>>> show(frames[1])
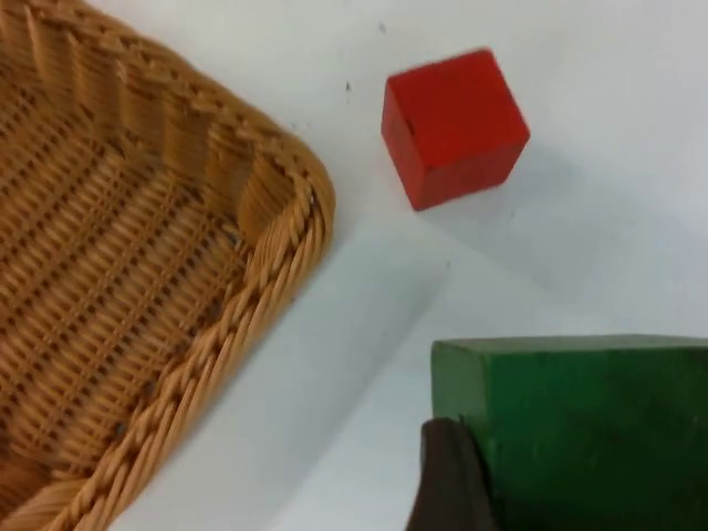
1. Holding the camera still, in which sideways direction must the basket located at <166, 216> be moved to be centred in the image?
right
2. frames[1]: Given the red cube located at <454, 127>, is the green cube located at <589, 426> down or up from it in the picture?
down
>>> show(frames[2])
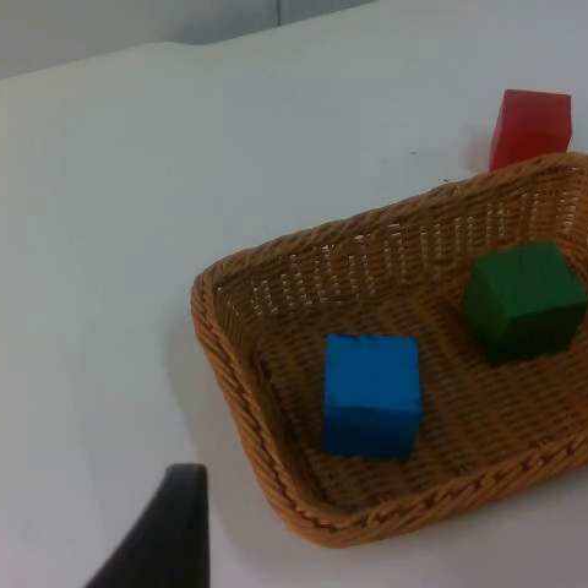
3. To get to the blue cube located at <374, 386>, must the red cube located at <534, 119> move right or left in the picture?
left
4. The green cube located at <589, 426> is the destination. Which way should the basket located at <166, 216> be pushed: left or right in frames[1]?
right
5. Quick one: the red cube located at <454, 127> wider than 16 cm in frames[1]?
no
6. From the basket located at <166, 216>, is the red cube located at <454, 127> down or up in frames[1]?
up
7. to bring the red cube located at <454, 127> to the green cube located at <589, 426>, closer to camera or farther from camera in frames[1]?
closer
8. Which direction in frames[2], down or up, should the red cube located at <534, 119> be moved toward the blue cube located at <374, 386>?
down
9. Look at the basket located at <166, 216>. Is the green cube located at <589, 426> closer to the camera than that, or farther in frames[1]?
closer
